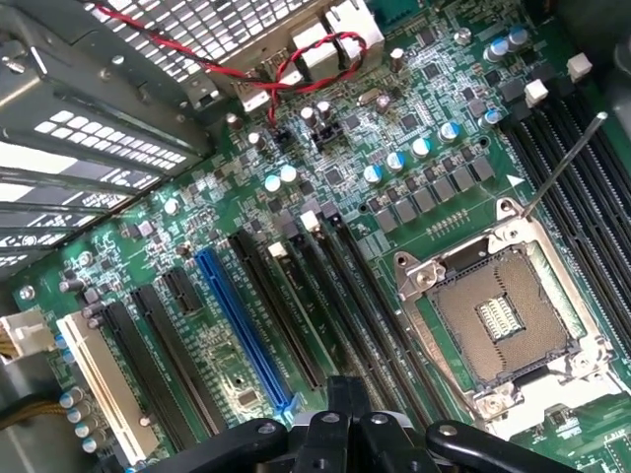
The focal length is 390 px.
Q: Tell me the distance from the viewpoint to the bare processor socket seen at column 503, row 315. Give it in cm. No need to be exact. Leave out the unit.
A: 19
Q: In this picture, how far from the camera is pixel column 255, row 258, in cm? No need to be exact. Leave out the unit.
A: 20
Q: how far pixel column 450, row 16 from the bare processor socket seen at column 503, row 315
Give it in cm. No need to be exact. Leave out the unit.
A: 15
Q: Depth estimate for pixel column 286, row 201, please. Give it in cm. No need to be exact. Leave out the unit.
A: 20
